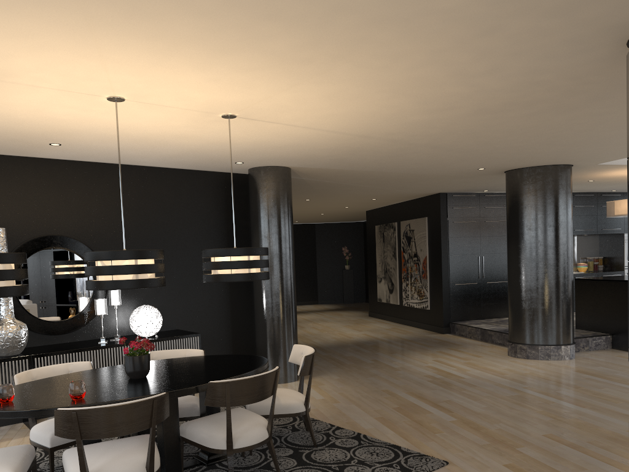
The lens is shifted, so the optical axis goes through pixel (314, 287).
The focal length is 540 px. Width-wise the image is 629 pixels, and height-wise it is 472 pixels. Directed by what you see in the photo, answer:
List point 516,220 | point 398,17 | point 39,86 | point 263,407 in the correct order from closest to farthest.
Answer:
point 398,17 < point 39,86 < point 263,407 < point 516,220

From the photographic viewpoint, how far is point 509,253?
797cm

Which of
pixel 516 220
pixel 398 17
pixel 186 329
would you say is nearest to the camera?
pixel 398 17

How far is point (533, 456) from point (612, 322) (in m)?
5.16

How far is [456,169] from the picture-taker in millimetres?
7580

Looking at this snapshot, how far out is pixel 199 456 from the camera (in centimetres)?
428

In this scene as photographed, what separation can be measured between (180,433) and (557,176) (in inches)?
245

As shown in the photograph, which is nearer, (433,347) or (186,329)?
(186,329)

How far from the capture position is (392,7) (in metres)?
2.55

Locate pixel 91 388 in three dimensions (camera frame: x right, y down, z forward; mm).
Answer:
(-1481, 668, 3597)

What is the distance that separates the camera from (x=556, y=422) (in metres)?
4.93

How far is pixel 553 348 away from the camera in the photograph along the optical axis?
7.65 meters

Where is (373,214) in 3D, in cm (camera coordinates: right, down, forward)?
(148, -184, 1351)

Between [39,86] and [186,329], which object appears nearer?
[39,86]

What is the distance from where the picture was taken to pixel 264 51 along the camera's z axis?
302 cm

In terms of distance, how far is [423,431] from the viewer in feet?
15.9

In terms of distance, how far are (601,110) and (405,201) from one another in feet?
23.6

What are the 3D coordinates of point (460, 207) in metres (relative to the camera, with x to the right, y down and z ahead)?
(2.83, -1.56, 10.52)

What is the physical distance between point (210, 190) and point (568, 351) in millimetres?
5415

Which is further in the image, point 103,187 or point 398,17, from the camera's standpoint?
point 103,187

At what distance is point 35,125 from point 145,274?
69.3 inches

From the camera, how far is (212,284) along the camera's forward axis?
22.9 feet

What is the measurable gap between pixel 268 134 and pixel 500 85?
83.4 inches
